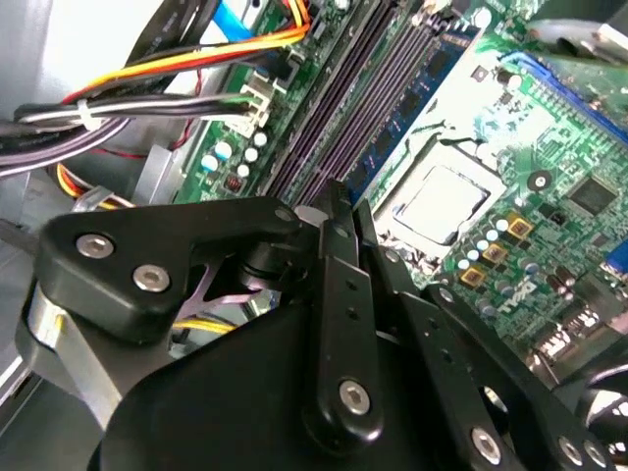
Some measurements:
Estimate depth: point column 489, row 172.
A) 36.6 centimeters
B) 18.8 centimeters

B

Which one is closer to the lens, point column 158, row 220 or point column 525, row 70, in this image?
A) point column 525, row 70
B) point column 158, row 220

B

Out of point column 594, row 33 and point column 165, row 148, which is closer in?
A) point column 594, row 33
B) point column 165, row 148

A

